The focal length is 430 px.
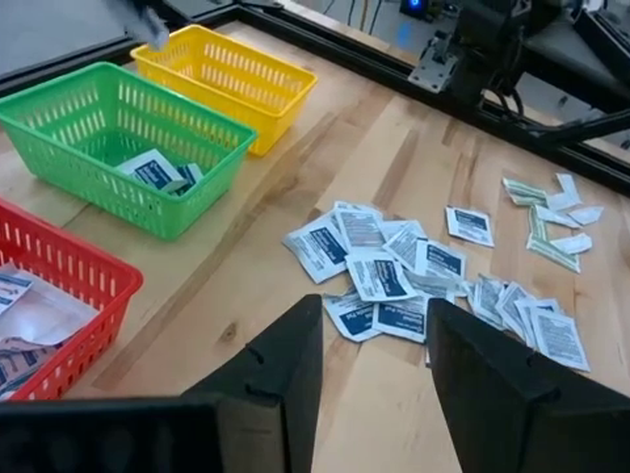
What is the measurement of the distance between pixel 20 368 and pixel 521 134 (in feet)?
2.05

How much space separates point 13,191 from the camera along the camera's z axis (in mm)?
325

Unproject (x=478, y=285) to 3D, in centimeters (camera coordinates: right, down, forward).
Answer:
(14.6, 4.4, 37.1)

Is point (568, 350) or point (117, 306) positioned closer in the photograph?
point (117, 306)

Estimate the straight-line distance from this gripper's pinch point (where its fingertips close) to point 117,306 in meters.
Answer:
0.17

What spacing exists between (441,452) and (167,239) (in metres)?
0.24

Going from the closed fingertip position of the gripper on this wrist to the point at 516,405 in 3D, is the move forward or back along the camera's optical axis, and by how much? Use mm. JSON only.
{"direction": "back", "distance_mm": 47}

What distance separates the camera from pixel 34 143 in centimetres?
30.1

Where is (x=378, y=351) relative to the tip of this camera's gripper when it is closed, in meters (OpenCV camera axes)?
(0.029, 0.062, 0.193)

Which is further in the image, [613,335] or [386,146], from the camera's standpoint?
[386,146]

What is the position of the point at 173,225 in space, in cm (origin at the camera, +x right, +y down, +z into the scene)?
(-10.0, -0.8, 30.9)

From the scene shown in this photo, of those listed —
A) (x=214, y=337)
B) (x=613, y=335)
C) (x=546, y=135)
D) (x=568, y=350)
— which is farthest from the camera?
(x=546, y=135)

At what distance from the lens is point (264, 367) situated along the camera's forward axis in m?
0.07

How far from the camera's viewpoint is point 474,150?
56.1cm

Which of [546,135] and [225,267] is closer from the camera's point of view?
[225,267]

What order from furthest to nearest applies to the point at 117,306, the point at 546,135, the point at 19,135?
the point at 546,135, the point at 19,135, the point at 117,306

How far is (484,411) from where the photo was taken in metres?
0.07

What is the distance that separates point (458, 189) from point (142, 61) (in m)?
0.35

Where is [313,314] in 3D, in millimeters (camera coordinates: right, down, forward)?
(0, 17, 94)

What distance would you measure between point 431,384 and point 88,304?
0.23 m

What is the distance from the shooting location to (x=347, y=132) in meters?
0.51

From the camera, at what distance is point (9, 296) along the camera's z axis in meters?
0.24

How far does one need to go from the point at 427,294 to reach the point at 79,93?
0.33 m

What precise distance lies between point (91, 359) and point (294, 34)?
0.56 metres

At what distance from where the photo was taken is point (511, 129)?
0.60m

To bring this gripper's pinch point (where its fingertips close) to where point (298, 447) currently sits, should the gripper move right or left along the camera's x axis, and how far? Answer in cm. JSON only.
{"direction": "left", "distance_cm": 2.0}

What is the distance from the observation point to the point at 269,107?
48.6 cm
